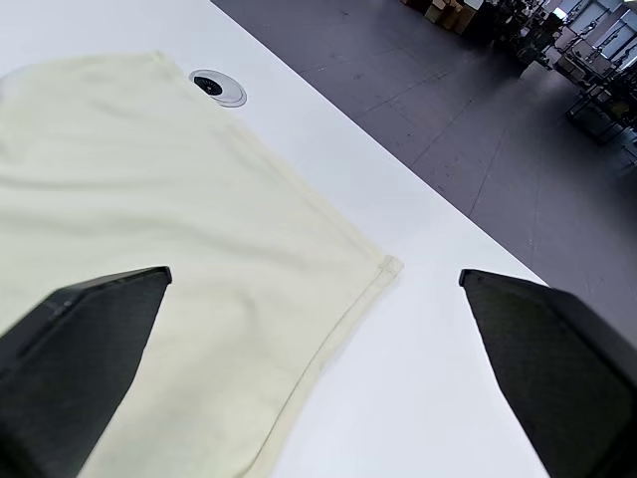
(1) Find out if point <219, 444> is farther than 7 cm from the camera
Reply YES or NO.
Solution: YES.
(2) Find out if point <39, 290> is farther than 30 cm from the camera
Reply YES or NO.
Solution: NO.
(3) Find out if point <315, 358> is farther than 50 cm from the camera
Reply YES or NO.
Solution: NO.
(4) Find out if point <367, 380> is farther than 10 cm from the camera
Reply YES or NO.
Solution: YES.
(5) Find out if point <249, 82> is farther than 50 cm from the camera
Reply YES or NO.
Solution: NO.
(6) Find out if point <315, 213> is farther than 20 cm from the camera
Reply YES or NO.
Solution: YES.
